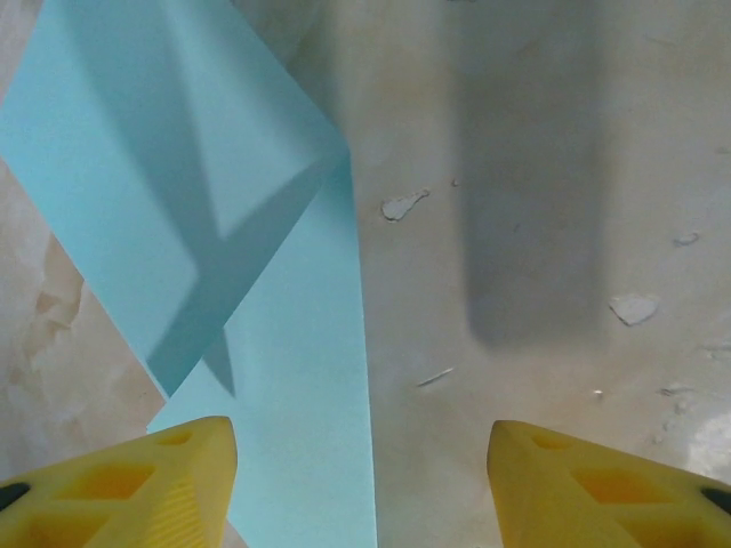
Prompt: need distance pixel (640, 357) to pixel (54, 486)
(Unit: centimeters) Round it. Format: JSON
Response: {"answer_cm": 11}

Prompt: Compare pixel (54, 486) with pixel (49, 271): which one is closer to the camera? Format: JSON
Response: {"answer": "pixel (54, 486)"}

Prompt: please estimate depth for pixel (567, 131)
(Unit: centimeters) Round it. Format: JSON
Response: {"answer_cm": 9}

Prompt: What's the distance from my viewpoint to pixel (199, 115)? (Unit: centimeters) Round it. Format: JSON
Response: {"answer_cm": 12}

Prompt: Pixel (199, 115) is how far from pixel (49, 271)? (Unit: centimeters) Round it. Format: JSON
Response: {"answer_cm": 9}

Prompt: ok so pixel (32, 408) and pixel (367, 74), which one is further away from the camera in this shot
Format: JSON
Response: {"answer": "pixel (32, 408)"}

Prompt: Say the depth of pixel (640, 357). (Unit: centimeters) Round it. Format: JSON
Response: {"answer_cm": 9}

